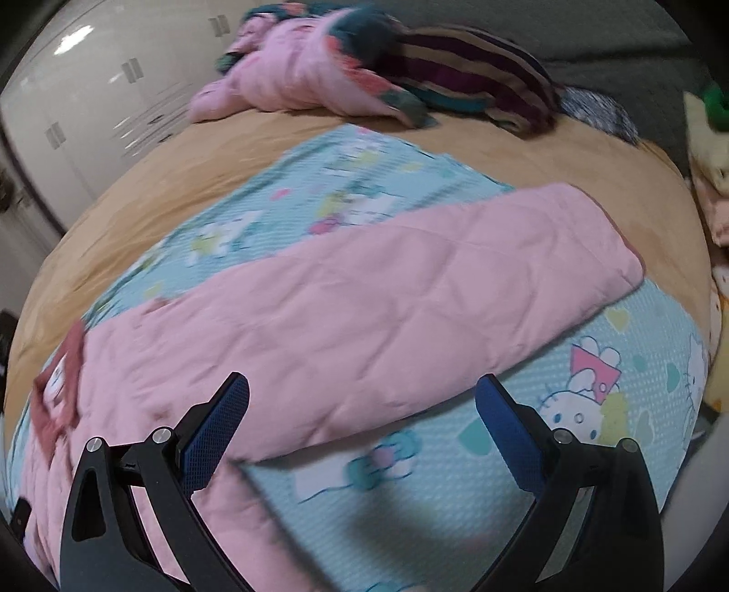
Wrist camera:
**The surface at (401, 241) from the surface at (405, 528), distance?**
Close to 20.8 cm.

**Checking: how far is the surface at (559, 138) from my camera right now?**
The surface at (559, 138) sits about 35.5 cm away.

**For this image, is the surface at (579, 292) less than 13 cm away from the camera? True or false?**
false

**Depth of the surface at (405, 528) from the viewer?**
Roughly 12.5 cm from the viewpoint.

